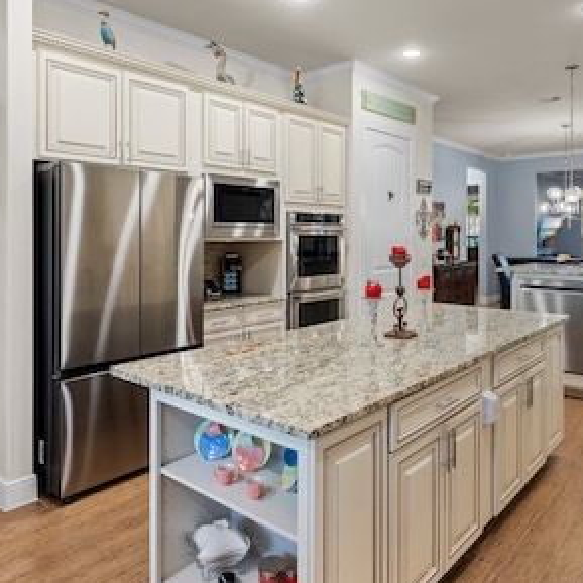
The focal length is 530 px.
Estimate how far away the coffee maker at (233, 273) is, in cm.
419.9
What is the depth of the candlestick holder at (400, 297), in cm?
241.4
